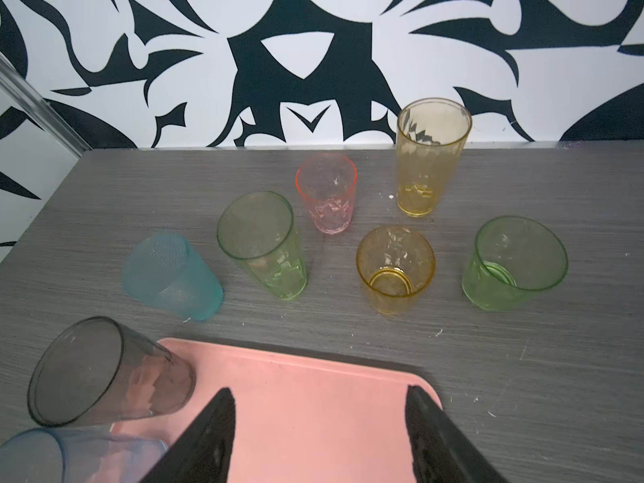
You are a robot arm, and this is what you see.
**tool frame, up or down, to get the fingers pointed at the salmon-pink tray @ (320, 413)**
down

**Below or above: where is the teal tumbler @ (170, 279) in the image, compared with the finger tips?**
above

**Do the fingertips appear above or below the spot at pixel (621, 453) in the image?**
above

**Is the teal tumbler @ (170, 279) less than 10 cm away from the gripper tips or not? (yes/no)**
no

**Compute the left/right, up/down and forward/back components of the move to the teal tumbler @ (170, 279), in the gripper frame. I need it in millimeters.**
left by 162 mm, then down by 77 mm, then forward by 184 mm

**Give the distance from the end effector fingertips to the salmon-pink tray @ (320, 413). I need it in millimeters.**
around 250 mm

